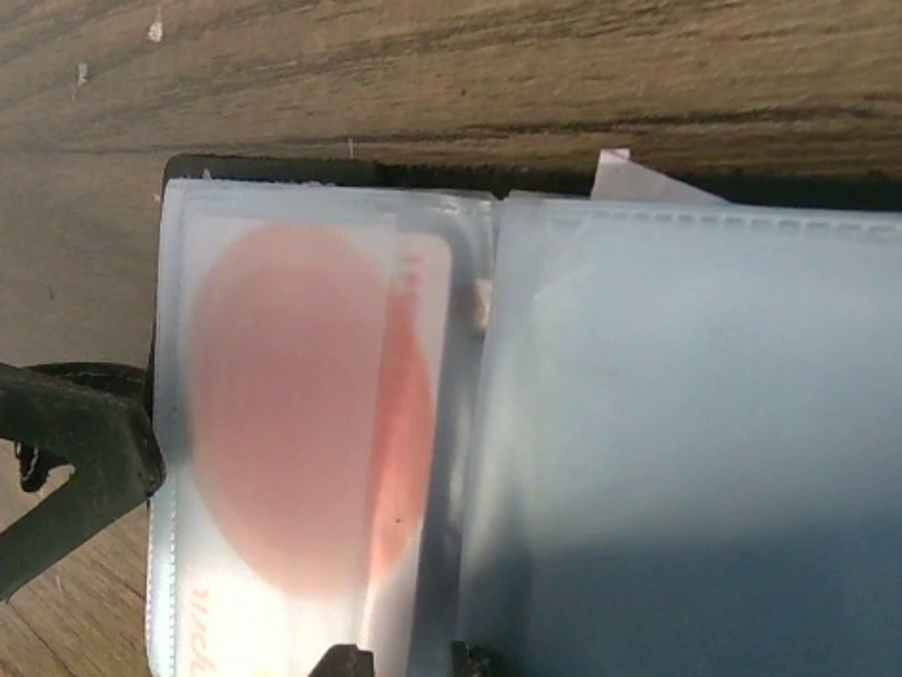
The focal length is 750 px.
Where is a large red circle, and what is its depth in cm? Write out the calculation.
Pixel: (281, 403)
Opposite edges: (309, 225), (309, 594)
Span in pixels = 594 - 225 = 369 px
Physical span ≈ 5.1 cm
Distance from the camera = focal length × physical span / span in pixels = 750 × 5.1 / 369 = 10.4 cm
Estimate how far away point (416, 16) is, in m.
0.10
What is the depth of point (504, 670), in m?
0.08
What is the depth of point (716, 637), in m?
0.07
